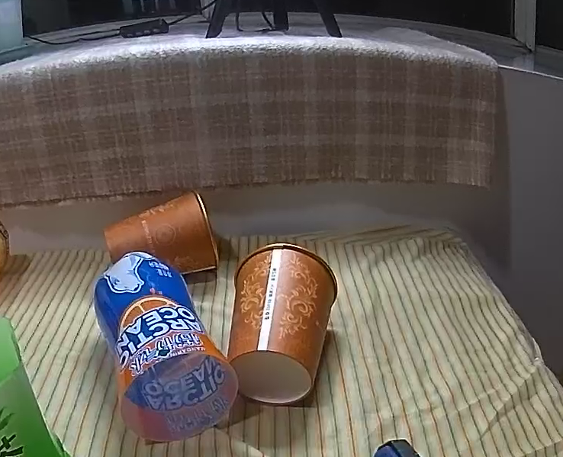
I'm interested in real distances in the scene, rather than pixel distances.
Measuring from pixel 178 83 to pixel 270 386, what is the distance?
26.0cm

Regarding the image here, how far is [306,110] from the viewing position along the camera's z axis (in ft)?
1.360

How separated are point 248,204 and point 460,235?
0.811ft

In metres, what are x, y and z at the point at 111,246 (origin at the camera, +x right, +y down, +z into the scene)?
(-0.137, 0.013, 0.363)

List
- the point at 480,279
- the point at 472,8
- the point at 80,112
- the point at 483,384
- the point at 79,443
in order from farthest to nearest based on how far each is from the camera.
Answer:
the point at 472,8 > the point at 480,279 > the point at 80,112 > the point at 483,384 > the point at 79,443

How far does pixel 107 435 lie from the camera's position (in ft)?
0.808

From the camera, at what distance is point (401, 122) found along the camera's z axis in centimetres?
43.3

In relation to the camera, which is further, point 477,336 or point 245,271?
point 477,336

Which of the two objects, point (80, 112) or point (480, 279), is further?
point (480, 279)

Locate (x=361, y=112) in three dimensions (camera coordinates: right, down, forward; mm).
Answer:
(77, -107, 424)

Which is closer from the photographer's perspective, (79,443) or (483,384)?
(79,443)

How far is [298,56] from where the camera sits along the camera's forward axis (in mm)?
393

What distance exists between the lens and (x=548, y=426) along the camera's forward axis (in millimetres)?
265

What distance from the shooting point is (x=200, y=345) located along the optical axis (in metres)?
0.239

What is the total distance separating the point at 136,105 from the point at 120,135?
0.103 feet

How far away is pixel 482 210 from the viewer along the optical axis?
0.503m

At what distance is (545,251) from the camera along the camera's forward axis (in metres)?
0.547

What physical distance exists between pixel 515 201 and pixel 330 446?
388 millimetres

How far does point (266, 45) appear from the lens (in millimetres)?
389

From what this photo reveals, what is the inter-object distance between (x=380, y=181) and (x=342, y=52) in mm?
131

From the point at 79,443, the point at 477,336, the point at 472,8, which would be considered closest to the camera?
the point at 79,443

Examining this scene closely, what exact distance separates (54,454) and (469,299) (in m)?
0.346

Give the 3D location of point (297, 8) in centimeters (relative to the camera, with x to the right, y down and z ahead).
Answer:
(6.5, -55.8, 110.7)
